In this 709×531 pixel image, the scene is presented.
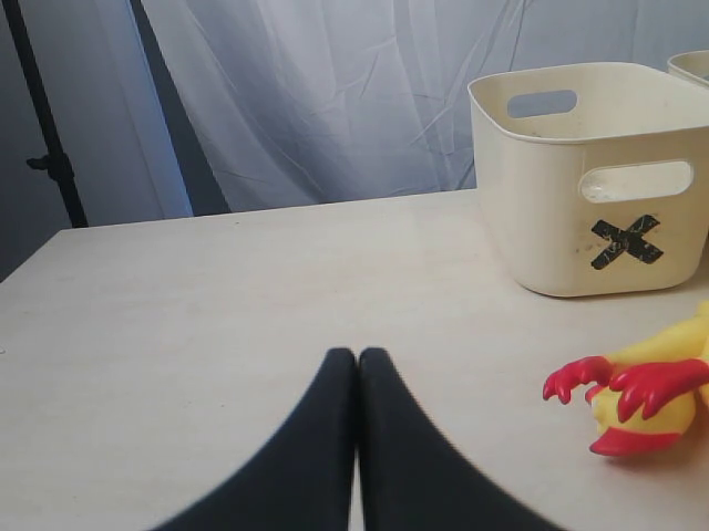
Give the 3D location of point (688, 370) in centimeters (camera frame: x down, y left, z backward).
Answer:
(5.9, -15.2, -25.0)

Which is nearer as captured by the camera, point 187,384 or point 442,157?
point 187,384

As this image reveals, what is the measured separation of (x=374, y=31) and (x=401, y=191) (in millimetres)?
253

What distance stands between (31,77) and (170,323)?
46.5 cm

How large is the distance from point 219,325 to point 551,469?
294mm

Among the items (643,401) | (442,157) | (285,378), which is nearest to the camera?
(643,401)

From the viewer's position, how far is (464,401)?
0.375 meters

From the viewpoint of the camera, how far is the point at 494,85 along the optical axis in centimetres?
59.3

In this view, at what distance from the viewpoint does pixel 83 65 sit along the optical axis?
3.007 ft

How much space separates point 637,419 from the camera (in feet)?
1.006

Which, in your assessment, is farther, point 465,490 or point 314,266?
point 314,266

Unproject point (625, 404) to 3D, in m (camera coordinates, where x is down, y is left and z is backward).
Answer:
(0.075, -0.125, -0.253)

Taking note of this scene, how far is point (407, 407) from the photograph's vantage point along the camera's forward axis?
0.090 m

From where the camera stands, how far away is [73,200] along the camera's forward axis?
2.634ft

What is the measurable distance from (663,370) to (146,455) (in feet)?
1.030

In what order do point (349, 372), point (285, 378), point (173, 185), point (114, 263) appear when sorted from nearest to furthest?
point (349, 372), point (285, 378), point (114, 263), point (173, 185)

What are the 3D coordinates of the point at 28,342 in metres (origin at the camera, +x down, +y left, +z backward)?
(0.093, 0.294, -0.500)

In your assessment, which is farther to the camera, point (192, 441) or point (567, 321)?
point (567, 321)

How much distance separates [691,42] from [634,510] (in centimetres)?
66.3

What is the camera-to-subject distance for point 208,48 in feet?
2.750

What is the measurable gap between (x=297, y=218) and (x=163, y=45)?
0.412 meters

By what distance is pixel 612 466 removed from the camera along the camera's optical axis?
319mm

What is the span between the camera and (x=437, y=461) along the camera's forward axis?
7.4 centimetres
